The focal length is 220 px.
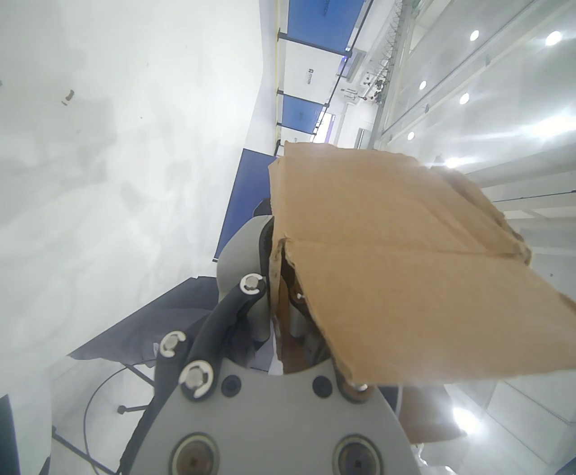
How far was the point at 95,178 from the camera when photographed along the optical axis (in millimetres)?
172

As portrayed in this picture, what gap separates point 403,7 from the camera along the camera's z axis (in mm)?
4410

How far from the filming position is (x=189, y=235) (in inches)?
16.10

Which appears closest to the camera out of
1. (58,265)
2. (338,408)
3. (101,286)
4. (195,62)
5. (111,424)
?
(338,408)

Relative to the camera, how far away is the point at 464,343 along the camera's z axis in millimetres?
63

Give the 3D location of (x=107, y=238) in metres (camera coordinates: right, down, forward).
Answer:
(-0.168, 0.001, 0.204)

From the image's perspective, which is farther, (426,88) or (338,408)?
(426,88)

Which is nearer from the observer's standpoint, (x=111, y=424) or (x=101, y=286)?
(x=101, y=286)

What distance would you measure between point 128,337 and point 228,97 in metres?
0.85

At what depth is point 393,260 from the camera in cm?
8.2

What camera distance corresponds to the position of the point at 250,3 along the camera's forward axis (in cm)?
36.8

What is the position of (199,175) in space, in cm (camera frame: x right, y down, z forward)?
(-14.3, -11.0, 38.1)

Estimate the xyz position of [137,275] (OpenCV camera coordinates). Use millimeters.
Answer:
(-184, 50, 272)

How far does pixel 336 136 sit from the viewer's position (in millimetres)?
6509

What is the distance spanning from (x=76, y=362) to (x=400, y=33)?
770.2cm

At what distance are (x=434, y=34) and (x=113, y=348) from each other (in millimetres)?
7420

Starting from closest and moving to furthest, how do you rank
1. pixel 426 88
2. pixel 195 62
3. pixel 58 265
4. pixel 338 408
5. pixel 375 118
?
pixel 338 408, pixel 58 265, pixel 195 62, pixel 426 88, pixel 375 118

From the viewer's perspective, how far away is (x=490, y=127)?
3832 mm

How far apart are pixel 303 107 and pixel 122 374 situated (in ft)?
16.72

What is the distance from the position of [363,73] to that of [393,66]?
0.80 m

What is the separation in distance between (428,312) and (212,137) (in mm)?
419

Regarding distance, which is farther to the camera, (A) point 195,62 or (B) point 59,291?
(A) point 195,62

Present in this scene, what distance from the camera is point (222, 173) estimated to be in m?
0.51
